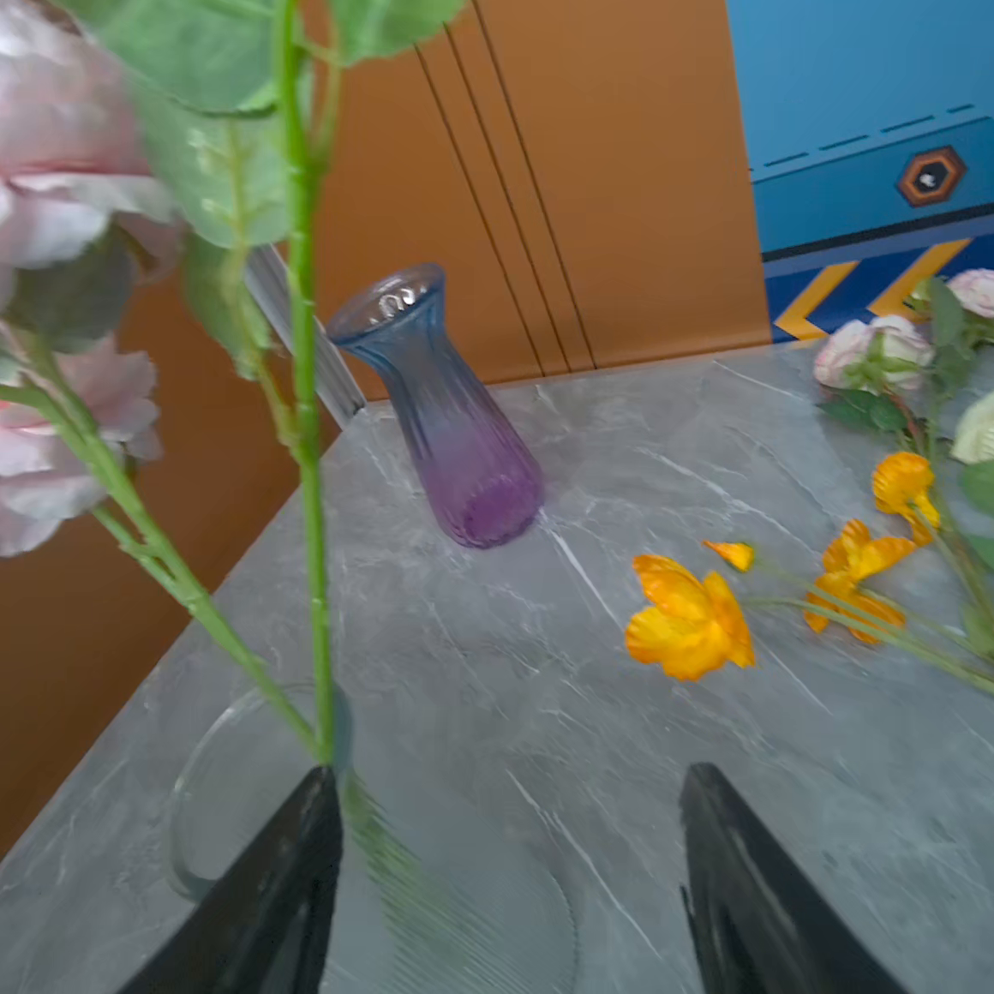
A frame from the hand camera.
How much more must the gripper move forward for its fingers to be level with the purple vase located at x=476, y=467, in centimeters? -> 37.9 cm
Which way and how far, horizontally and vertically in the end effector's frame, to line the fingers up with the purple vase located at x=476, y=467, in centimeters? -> 2.5 cm to the left and 13.8 cm down
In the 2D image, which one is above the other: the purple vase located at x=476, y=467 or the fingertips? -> the purple vase located at x=476, y=467
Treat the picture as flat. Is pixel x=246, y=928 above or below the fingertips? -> below
